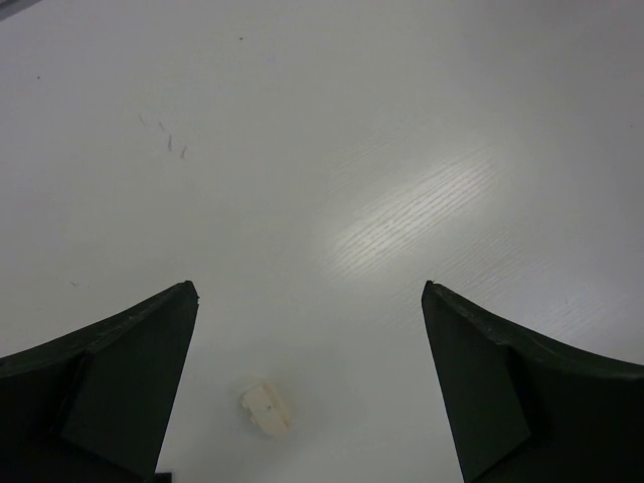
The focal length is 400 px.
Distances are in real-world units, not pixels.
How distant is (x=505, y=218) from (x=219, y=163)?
300 mm

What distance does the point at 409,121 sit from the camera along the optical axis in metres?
0.42

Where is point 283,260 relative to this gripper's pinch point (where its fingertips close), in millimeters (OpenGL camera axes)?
(-35, 1, -243)

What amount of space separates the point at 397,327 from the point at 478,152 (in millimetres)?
202

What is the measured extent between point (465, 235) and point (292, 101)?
0.749 feet

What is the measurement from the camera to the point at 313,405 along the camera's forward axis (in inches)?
14.75

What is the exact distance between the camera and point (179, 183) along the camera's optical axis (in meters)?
0.40

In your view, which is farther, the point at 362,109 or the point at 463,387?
the point at 362,109

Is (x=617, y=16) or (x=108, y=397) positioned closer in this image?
(x=108, y=397)

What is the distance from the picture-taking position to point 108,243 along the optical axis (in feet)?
1.28

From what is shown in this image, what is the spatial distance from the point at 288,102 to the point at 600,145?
33.8 centimetres

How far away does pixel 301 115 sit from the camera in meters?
0.41

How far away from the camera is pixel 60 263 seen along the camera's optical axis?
0.39m

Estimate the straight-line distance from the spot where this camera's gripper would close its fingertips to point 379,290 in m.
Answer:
0.25

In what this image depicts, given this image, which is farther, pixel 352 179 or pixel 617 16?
pixel 617 16

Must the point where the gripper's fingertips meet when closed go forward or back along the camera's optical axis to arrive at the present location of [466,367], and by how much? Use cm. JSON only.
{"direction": "back", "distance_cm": 4.4}

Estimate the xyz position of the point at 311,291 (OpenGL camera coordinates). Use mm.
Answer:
(-14, -49, -389)

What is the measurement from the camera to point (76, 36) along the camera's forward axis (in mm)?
418

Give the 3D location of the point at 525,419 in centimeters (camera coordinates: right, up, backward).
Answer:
(3.8, -3.4, -7.4)

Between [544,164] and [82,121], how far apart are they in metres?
0.49

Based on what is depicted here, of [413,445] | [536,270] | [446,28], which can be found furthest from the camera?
[446,28]

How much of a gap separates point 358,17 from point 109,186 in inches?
12.64

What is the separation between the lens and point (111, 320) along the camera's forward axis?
0.341 ft

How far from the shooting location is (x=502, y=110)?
42.1cm

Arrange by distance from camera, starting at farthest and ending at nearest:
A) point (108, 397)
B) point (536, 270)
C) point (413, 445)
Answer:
point (536, 270) > point (413, 445) > point (108, 397)

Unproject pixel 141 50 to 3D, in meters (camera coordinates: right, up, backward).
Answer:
(-0.197, 0.205, -0.418)

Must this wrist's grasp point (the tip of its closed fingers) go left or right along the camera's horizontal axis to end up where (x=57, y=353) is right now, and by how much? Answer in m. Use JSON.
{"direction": "left", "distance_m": 0.049}
